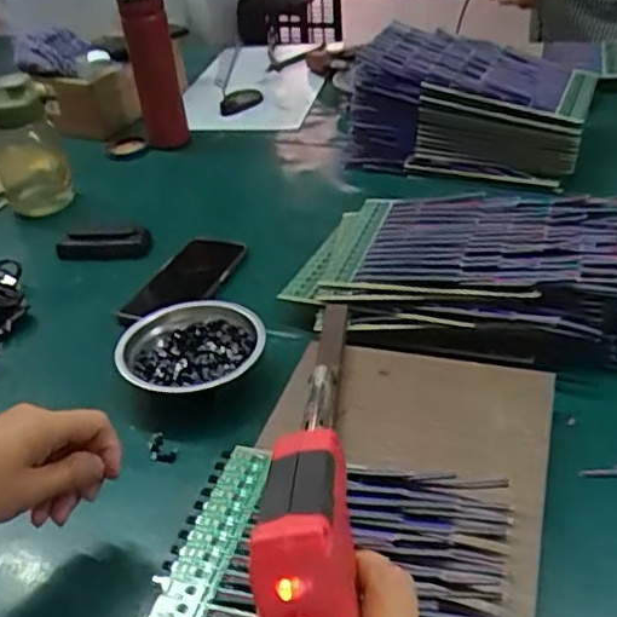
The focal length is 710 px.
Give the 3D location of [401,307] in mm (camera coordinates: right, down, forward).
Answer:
(83, -1, 632)

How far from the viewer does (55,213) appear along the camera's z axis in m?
0.958

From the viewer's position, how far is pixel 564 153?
0.846 m

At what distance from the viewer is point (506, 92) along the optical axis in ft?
2.788

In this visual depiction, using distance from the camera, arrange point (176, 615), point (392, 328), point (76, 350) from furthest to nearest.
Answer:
point (76, 350) > point (392, 328) > point (176, 615)

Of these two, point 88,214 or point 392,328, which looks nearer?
point 392,328

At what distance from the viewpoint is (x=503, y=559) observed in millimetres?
419

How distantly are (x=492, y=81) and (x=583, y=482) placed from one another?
0.536 metres

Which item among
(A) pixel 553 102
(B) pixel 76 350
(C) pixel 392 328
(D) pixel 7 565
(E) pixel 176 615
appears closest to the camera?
(E) pixel 176 615

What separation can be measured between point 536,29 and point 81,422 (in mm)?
1606

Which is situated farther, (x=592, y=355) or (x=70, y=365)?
(x=70, y=365)

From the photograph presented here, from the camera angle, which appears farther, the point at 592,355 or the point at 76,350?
the point at 76,350

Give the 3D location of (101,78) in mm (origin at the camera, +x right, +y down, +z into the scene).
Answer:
(-329, -366, 1112)

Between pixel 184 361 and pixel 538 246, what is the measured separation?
333 millimetres

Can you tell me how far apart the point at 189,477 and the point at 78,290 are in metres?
0.483

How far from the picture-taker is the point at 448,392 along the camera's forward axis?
53.5 centimetres

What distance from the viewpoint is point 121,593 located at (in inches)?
17.68

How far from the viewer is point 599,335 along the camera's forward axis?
0.589 m

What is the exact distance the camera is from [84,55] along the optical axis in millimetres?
1160

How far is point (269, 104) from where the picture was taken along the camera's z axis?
120.0cm

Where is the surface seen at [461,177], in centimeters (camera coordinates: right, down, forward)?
(19.0, -16.3, 87.7)

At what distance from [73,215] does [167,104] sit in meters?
0.239

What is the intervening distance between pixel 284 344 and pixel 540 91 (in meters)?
0.449
